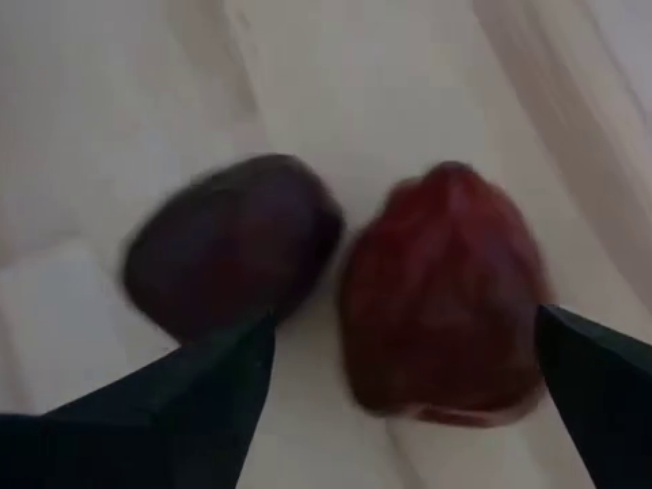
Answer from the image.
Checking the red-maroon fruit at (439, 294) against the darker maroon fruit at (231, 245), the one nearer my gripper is the red-maroon fruit.
